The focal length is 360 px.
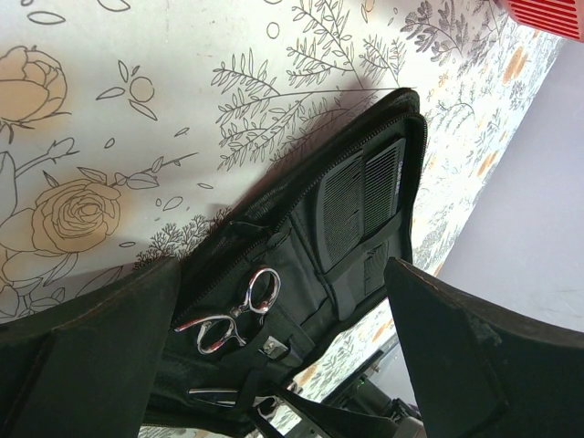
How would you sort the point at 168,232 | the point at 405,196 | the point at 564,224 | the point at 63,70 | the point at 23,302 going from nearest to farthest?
the point at 63,70
the point at 23,302
the point at 168,232
the point at 405,196
the point at 564,224

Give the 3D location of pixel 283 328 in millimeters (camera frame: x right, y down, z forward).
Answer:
(-1, 75, 253)

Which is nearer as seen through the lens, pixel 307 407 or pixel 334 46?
pixel 334 46

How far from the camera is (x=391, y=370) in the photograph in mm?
883

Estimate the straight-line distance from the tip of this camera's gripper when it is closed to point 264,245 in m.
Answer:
0.028

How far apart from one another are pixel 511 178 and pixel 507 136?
10.6cm

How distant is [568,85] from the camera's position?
0.570m

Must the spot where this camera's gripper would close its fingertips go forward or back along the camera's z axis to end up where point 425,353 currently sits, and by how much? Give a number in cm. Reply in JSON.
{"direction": "back", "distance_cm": 4.1}

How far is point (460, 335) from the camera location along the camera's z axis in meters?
0.087

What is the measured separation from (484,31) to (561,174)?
44.3 centimetres

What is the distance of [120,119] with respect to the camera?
0.346 ft

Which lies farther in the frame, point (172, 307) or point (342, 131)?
point (342, 131)

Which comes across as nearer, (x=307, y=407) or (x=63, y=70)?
(x=63, y=70)

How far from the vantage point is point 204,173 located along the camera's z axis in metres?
0.140

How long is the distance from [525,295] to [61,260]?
769 mm

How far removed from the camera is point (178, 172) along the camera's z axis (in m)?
0.130

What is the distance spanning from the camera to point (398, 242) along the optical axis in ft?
0.971

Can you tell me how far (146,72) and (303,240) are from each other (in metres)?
0.121

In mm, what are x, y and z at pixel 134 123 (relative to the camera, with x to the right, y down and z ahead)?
(-46, -30, 109)

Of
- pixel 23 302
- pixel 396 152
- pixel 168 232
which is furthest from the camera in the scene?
pixel 396 152

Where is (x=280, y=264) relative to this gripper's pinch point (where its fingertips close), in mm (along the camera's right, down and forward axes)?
(-1, 6, 54)

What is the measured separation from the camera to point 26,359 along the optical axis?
63mm

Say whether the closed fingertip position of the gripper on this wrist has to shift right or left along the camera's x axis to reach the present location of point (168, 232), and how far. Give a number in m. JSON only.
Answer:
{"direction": "left", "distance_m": 0.045}

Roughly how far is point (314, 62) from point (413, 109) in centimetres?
6.2

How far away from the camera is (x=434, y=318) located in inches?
4.00

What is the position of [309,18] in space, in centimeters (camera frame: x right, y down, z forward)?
(1.0, -8.1, 14.1)

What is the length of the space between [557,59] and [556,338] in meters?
0.697
